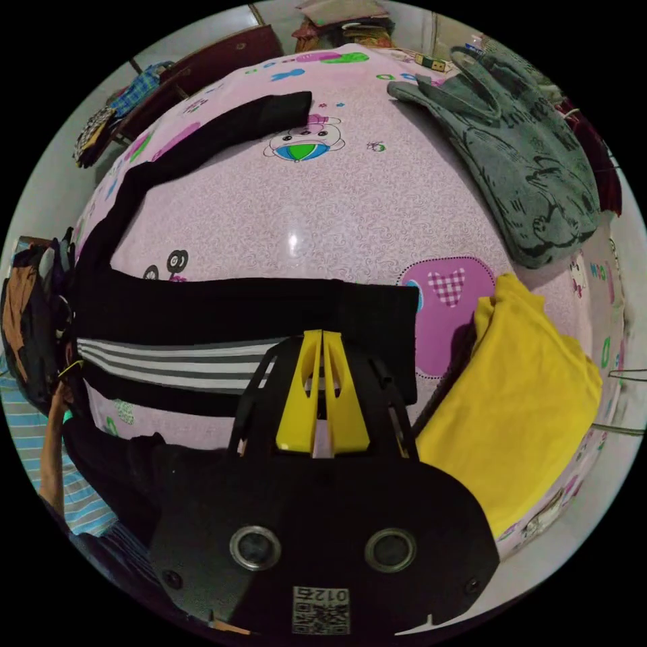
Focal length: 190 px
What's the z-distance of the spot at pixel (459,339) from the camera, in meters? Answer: 0.163 m
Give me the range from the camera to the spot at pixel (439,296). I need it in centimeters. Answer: 16.5 cm
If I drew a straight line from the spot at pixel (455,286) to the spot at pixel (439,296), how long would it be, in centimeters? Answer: 2.2 cm
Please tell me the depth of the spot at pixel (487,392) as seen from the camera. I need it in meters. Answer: 0.099 m
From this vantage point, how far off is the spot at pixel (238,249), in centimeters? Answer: 18.7 cm
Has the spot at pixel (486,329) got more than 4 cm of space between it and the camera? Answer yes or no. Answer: yes
